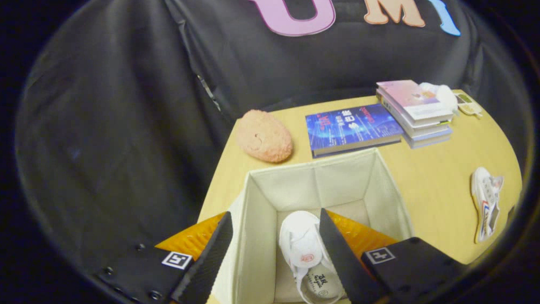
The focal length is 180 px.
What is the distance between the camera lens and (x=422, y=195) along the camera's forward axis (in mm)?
266

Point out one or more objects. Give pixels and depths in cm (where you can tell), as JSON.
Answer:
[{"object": "open cream fabric storage box", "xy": [273, 184], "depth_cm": 27.3}, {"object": "blue book", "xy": [351, 128], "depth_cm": 43.7}, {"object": "small white shoe", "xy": [305, 255]}]

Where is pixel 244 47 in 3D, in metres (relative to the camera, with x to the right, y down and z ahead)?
(-0.105, -0.469, 0.571)

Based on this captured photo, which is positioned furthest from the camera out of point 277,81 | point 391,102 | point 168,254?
point 277,81

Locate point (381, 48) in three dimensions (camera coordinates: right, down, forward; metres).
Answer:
(0.441, -0.477, 0.480)

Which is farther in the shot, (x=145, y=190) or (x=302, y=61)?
(x=302, y=61)

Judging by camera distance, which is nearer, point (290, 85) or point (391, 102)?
point (391, 102)

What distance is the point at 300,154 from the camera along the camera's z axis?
47.2 centimetres

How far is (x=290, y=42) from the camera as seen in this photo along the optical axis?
1.773 ft

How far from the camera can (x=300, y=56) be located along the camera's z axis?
22.90 inches

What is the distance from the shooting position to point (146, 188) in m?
0.49

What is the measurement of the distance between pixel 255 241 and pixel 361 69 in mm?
752

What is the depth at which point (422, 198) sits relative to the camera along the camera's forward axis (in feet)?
0.85

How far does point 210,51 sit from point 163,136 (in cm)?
43.4

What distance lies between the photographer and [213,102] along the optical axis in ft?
2.49

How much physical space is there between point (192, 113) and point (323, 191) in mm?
625

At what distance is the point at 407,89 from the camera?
15.86 inches

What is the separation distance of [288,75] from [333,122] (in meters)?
0.33
